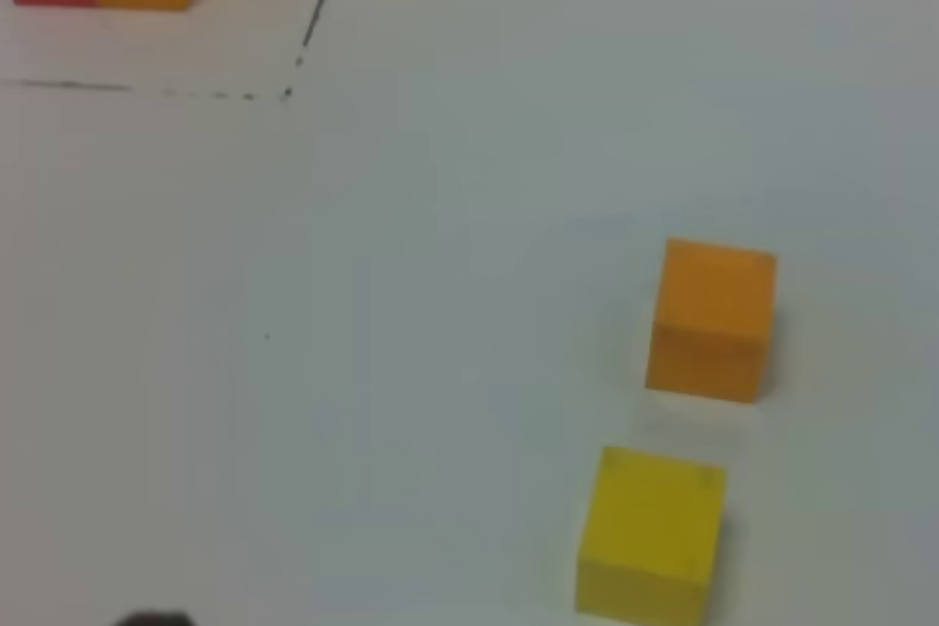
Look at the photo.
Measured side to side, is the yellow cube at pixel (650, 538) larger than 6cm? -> Nope.
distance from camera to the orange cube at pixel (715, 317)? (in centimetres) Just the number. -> 41.6
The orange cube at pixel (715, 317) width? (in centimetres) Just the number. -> 4.1
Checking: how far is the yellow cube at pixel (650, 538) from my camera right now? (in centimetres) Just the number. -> 36.3
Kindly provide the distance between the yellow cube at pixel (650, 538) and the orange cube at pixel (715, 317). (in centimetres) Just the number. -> 9.0
